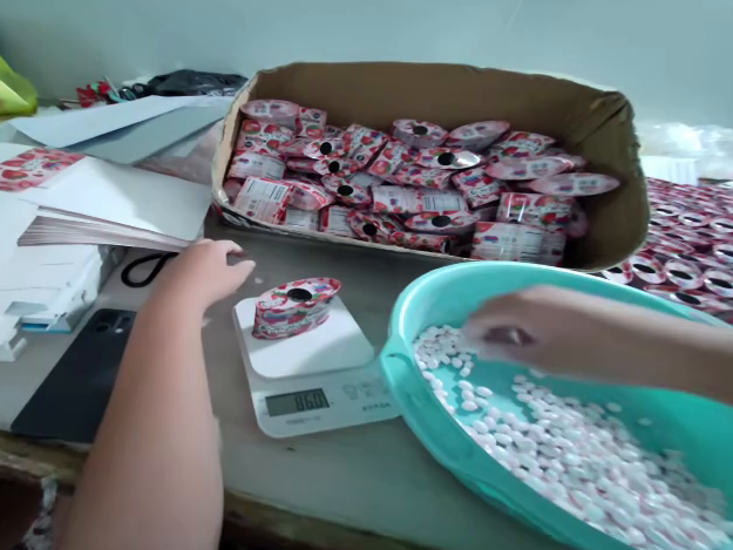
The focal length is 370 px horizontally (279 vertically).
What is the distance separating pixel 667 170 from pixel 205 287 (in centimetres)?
118.7

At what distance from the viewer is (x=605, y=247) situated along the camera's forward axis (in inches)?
21.93

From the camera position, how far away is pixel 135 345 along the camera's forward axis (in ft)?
0.863

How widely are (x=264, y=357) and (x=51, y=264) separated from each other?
260 millimetres

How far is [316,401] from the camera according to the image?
0.348 meters

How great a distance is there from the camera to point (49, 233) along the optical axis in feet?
1.114

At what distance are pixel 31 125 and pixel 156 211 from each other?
46.3 cm

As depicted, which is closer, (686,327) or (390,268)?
(686,327)

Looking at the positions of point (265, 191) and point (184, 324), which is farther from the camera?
point (265, 191)

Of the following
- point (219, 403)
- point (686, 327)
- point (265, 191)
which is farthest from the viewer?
point (265, 191)

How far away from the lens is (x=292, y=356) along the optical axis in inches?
14.26

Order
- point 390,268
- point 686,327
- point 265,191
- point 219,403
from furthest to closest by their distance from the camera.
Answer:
point 390,268
point 265,191
point 219,403
point 686,327

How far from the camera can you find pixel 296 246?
23.02 inches

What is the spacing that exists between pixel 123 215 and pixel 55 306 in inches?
6.58

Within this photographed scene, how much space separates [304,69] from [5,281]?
21.84 inches

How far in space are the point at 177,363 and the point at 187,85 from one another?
0.973 meters

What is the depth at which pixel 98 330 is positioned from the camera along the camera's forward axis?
0.349 meters

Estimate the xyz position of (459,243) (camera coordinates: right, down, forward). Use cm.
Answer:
(12.0, -5.9, 55.3)

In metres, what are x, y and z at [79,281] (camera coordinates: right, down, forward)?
(-0.303, 0.014, 0.337)

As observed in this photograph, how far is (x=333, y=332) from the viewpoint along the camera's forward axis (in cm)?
40.1

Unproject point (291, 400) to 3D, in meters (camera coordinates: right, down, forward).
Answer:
(-0.068, 0.147, 0.341)

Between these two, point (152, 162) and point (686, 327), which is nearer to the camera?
point (686, 327)

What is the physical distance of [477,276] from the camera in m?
0.412
